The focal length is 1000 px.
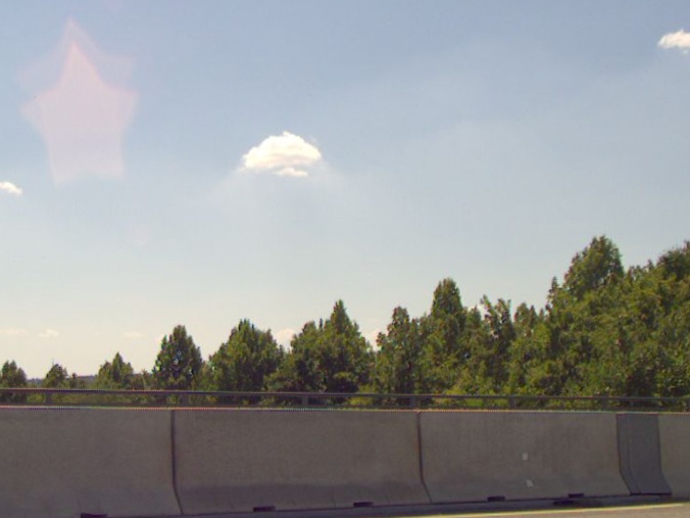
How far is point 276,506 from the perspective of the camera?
11.1 metres

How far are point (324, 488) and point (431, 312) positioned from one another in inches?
1820

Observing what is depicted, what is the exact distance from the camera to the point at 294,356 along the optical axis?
63.1 metres

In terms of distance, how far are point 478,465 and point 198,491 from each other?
14.0 ft

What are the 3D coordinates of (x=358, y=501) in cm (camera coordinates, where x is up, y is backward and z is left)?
(-274, -1188, -16)

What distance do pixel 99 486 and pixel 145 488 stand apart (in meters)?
0.53

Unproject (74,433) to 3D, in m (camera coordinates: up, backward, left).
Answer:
(-1.70, -9.99, 2.77)

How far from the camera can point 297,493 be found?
37.6 feet

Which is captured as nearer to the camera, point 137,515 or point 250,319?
point 137,515

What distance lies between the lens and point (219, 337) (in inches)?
2991

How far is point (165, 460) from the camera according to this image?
10.6 m

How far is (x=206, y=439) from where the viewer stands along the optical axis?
1096cm

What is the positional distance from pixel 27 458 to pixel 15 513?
0.58 metres

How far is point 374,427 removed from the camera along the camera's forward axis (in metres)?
12.5

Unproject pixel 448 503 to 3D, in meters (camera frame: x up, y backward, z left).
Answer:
(-2.86, -12.43, -1.24)

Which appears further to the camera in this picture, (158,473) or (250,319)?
(250,319)

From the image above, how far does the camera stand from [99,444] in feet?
33.2

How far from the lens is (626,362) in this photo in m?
22.6

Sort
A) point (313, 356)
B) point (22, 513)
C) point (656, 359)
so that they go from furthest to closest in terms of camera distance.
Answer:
point (313, 356)
point (656, 359)
point (22, 513)

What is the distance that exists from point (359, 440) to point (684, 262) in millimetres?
26207

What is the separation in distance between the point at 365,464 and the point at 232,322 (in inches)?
2601

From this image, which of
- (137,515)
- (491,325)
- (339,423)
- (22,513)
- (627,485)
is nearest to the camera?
(22,513)

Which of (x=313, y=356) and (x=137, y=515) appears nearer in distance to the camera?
(x=137, y=515)
